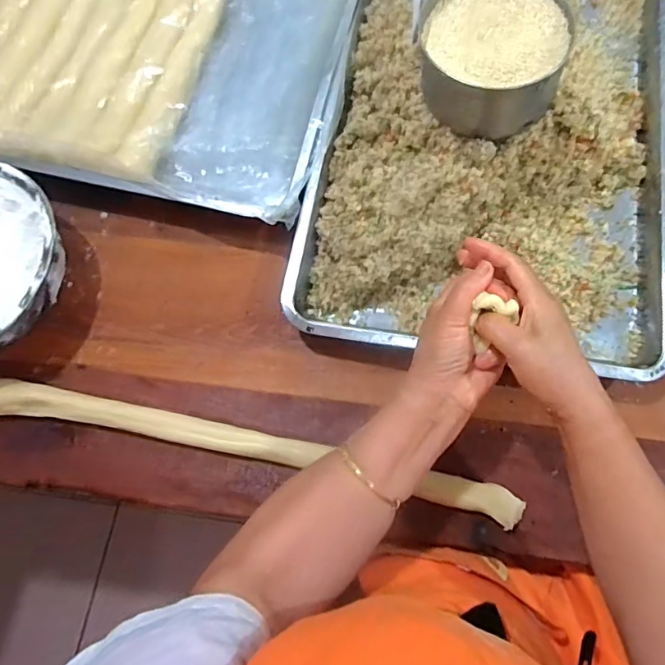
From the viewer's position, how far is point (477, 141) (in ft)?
1.541

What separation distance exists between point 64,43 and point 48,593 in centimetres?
108.2

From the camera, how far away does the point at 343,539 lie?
1.308 ft

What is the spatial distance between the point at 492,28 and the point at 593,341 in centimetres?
33.0

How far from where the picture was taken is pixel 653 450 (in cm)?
47.8

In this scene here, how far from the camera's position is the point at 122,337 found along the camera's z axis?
0.603 m

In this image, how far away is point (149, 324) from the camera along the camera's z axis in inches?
23.52

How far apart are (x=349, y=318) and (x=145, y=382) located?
226mm

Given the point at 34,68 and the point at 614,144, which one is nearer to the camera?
the point at 614,144

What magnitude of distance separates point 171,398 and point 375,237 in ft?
0.899

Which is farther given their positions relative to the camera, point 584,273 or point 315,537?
point 584,273

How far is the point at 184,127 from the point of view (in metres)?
0.621

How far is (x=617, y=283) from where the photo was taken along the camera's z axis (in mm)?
519

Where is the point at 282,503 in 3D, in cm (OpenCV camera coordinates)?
(-3.4, 12.7, 40.7)

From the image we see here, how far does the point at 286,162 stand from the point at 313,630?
1.487ft

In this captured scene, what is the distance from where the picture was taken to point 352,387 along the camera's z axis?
537 millimetres

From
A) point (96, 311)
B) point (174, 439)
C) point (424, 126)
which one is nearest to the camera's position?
point (424, 126)

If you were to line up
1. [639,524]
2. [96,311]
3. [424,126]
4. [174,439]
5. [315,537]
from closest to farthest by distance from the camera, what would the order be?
1. [639,524]
2. [315,537]
3. [424,126]
4. [174,439]
5. [96,311]

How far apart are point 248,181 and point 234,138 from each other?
0.196 ft

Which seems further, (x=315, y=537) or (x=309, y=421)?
(x=309, y=421)

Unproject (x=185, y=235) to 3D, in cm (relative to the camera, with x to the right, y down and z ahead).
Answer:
(-16.7, -11.7, 61.7)

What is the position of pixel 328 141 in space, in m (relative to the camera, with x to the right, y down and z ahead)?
(-0.001, -0.217, 0.564)

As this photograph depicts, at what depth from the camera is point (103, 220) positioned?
0.645 metres
